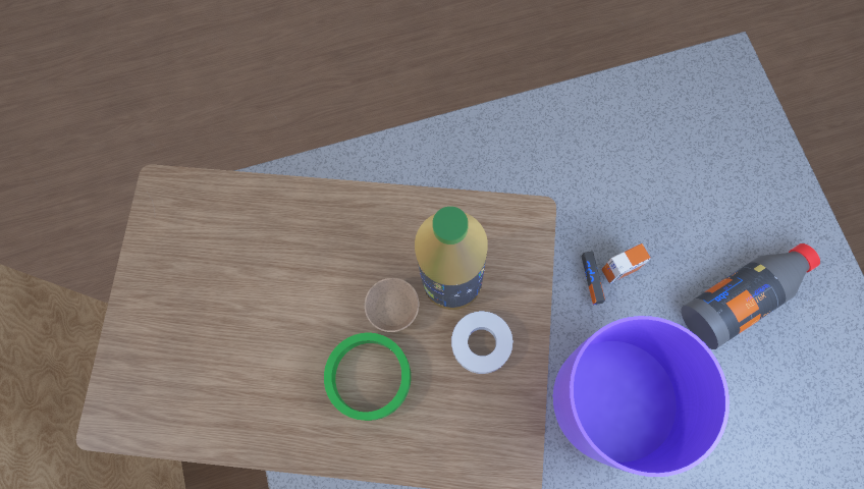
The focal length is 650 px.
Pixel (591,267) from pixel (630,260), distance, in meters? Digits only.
0.050

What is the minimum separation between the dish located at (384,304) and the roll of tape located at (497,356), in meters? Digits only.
0.044

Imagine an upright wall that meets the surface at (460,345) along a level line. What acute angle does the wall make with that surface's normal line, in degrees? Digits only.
0

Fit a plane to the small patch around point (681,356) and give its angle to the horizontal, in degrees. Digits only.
88

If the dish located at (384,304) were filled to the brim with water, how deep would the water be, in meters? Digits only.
0.021

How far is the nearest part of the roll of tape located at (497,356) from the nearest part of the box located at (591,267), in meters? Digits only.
0.101

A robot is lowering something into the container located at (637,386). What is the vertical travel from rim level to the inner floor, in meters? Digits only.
0.126

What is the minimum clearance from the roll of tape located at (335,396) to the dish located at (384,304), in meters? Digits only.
0.005

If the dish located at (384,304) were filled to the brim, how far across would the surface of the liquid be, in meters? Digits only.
0.058

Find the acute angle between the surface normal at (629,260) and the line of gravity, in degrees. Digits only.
1

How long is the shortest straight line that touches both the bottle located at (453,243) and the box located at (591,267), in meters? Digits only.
0.117

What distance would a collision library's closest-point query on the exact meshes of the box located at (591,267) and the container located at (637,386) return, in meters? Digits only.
0.039

